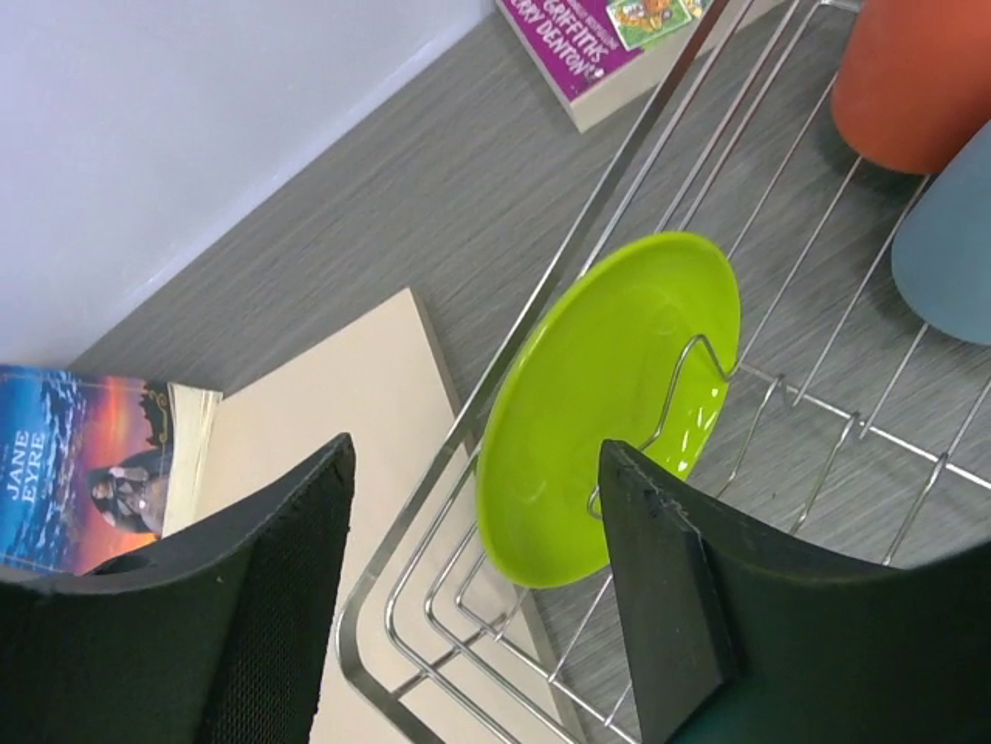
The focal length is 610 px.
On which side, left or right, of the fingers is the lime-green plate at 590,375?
Confirmed: right.
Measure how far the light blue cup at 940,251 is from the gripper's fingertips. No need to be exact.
That's about 199 millimetres.
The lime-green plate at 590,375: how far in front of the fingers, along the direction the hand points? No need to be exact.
60 millimetres in the pointing direction.
